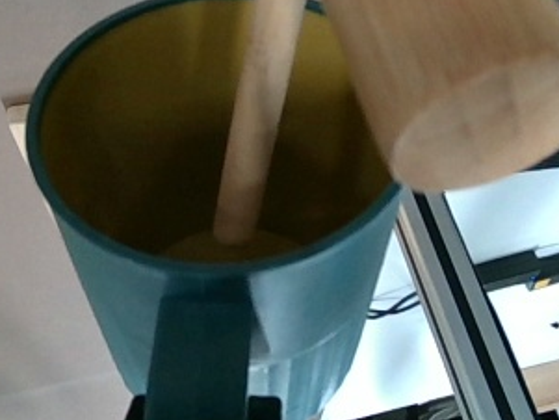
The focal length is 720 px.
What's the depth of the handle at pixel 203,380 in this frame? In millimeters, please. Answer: It's 126 millimetres away.
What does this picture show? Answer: A close view of a teal mug-like container with a yellowish inside and a wooden rod standing in it, with a thick rounded piece of wood beside its rim and a metal frame in the background.
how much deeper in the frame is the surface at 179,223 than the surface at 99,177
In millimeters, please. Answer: The surface at 179,223 is farther by 37 millimetres.
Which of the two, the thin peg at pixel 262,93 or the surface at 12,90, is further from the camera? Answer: The surface at 12,90, it's more distant.
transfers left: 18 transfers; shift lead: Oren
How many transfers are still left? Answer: 18 transfers
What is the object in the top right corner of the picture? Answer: It is a thick, rounded piece of light-coloured wood.
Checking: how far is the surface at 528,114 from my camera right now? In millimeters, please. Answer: The depth is 77 millimetres.
